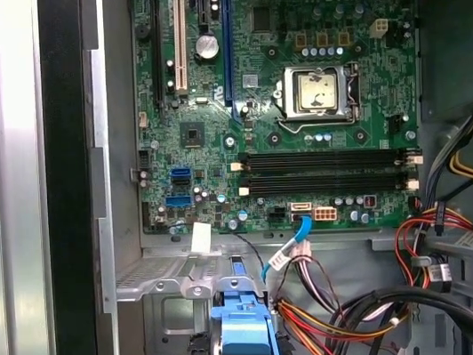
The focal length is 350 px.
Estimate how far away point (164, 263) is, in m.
0.27
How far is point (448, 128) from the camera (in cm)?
31.3
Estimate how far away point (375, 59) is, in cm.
30.3
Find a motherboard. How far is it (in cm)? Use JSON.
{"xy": [276, 104], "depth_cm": 30.6}
